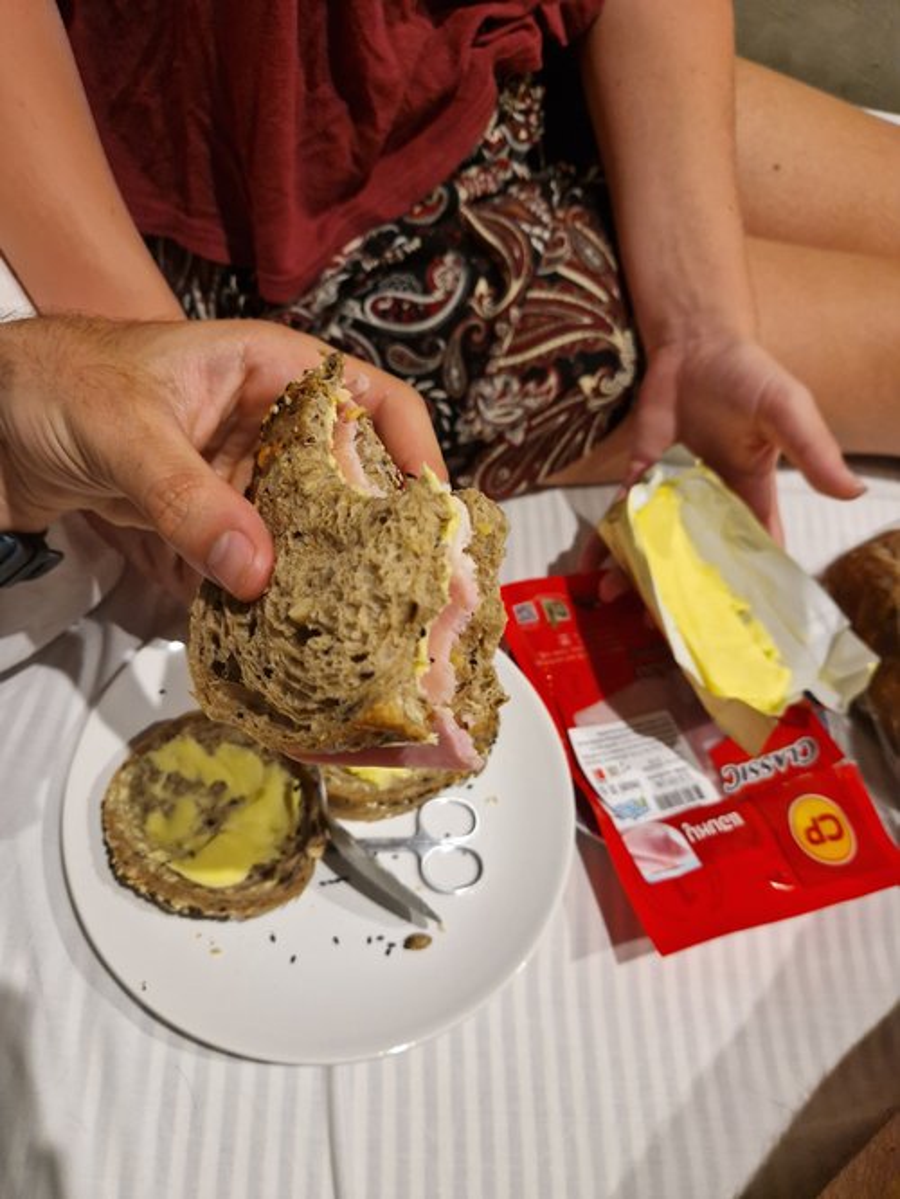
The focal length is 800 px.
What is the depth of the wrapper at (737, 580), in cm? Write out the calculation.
Edges: (652, 467), (845, 713)
Real size ≈ 15.6 cm
Size in pixels = √((845 - 652)² + (713 - 467)²) = 313 px
Distance from the camera = focal length × real size / size in pixels = 800 × 15.6 / 313 = 39.9 cm
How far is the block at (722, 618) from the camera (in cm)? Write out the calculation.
Edges: (653, 465), (845, 712)
Real size ≈ 15.6 cm
Size in pixels = √((845 - 653)² + (712 - 465)²) = 313 px
Distance from the camera = focal length × real size / size in pixels = 800 × 15.6 / 313 = 39.9 cm
